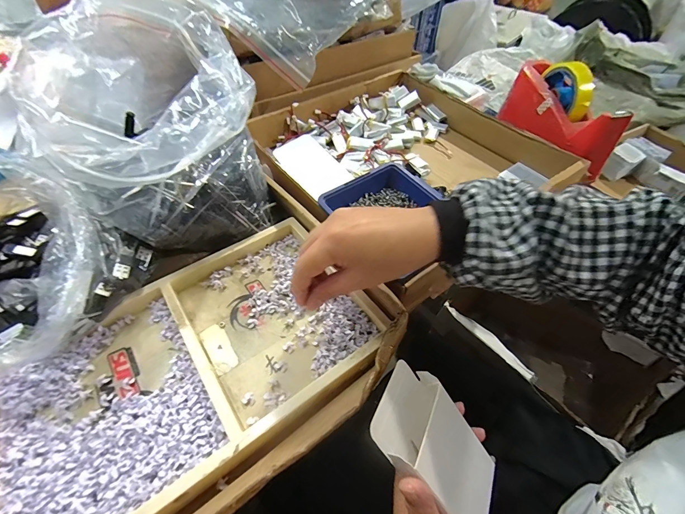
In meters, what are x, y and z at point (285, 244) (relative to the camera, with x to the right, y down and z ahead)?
(-0.071, -0.016, 0.392)

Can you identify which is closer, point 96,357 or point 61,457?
point 61,457

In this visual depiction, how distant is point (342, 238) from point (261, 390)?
15.8 cm

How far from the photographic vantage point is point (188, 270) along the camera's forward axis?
1.135ft

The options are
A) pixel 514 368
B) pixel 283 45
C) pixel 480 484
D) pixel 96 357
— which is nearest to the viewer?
pixel 480 484

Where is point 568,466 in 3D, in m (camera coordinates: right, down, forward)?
(0.257, 0.238, 0.360)

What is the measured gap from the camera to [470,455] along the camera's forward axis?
10.44 inches

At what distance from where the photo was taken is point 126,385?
28.3 centimetres

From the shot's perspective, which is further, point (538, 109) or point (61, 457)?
point (538, 109)

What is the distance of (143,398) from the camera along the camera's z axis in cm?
27.3

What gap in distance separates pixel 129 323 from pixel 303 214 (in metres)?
0.211

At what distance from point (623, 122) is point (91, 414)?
65.0 centimetres

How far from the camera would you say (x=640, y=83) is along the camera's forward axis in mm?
1082

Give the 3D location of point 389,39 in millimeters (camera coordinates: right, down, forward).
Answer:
(86, -401, 585)

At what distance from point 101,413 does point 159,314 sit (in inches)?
3.73

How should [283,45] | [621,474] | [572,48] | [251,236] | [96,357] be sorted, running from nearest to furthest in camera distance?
[621,474] < [96,357] < [251,236] < [283,45] < [572,48]

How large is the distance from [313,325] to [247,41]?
0.417 metres

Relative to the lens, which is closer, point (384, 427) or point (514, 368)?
point (384, 427)

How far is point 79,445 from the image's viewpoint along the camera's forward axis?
24.6cm

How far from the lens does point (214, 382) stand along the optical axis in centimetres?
27.0

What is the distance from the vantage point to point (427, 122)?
57.4 cm

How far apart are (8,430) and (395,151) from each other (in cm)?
53.3

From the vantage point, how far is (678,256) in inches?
8.68
